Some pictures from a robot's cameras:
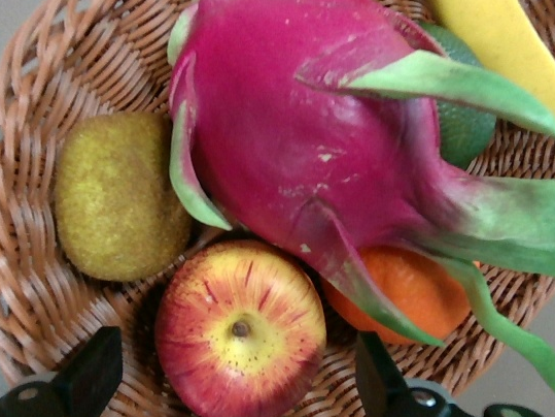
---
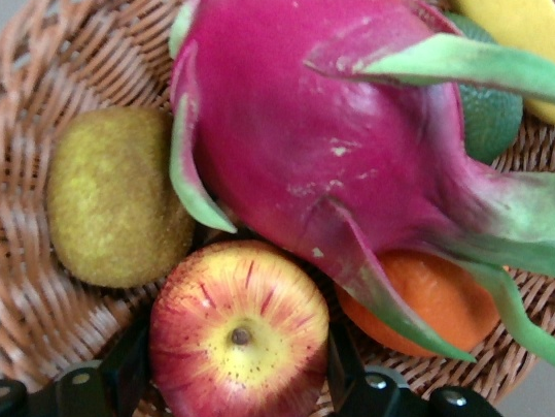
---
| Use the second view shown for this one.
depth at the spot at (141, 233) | 0.136 metres |
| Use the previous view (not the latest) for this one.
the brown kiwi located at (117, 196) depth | 0.141 metres |
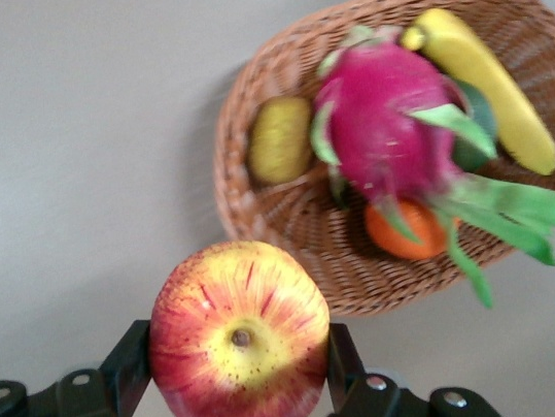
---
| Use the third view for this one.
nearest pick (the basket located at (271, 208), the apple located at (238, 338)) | the apple |
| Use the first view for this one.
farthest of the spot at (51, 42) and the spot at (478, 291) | the spot at (478, 291) |
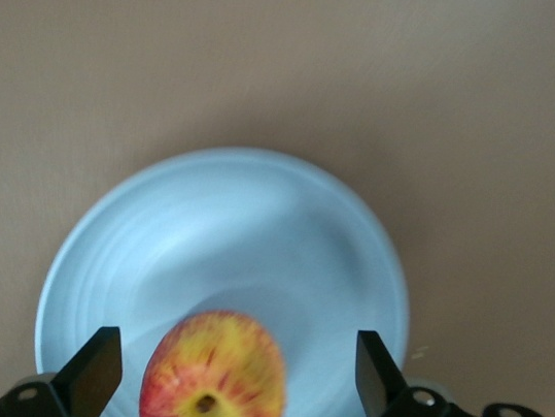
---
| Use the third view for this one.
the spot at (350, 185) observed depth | 0.353 metres |
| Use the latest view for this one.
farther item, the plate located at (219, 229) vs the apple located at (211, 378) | the plate |
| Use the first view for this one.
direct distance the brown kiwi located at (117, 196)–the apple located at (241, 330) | 0.068 metres |
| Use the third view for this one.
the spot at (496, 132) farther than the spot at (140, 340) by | 0.215 metres |
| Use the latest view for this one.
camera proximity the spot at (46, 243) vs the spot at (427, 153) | the spot at (46, 243) |
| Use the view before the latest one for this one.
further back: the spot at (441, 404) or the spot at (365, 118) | the spot at (365, 118) |
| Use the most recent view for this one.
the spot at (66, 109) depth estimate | 0.214 metres |
